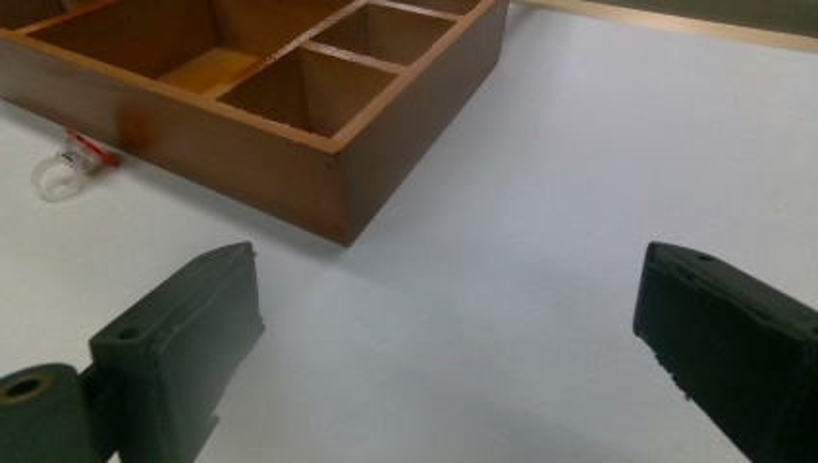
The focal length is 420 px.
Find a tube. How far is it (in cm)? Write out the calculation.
Location: (66, 166)
Opposite edges: (51, 201), (93, 144)
Size in pixels = sqrt((93 - 51)**2 + (201 - 144)**2) = 71 px
Actual size ~ 3.5 cm
Depth = focal length * actual size / size in pixels = 420 * 3.5 / 71 = 20.7 cm
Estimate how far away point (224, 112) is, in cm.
15.8
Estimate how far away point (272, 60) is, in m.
0.187
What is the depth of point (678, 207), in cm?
19.5
